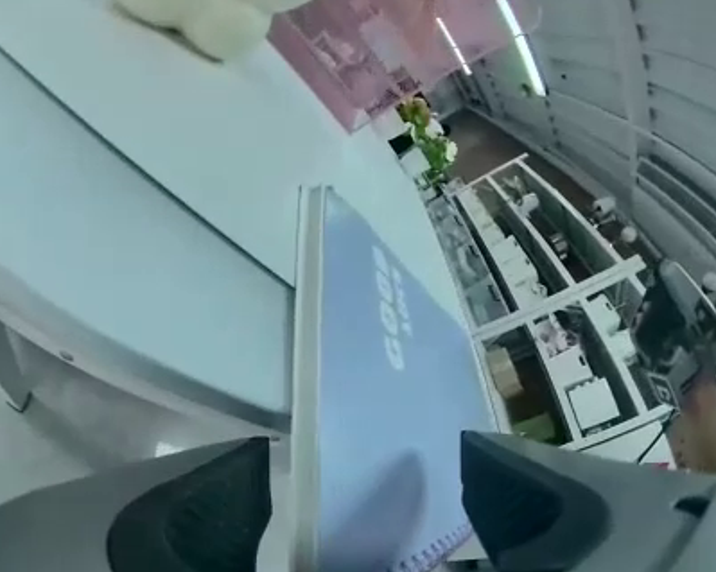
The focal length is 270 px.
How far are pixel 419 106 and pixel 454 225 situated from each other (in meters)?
2.322

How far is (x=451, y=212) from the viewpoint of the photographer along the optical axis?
282.0 cm

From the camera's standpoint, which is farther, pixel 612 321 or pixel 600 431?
pixel 612 321

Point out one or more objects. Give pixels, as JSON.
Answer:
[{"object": "notebook", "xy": [381, 382]}]

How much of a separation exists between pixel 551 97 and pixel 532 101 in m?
0.663

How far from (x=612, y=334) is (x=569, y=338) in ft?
1.027

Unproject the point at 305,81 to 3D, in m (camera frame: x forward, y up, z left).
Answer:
(0.275, 0.236, 0.061)

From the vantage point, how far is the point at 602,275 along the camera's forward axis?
5.055 feet

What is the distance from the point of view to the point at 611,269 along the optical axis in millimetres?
1514

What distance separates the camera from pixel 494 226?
249.7cm

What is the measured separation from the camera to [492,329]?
1.907 metres

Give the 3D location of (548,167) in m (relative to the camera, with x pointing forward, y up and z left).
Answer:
(3.266, 1.755, -2.686)

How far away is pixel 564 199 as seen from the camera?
6.905 ft

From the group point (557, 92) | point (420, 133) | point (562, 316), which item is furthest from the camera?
point (557, 92)

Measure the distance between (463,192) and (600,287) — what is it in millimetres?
1936

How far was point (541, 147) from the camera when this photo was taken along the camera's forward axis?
139.26 inches

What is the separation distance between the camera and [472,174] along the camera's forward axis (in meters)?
4.089
